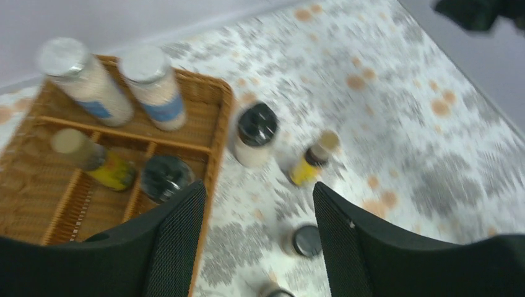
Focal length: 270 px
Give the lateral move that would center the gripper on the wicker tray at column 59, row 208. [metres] left 0.27
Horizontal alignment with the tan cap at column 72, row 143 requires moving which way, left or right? left
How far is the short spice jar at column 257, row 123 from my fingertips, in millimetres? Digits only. 206
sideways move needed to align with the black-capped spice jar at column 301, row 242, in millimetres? right 47
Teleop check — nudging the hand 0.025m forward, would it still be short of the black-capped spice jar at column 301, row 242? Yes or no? Yes
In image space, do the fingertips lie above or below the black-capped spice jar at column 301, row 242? Above
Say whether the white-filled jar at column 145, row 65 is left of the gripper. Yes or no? Yes
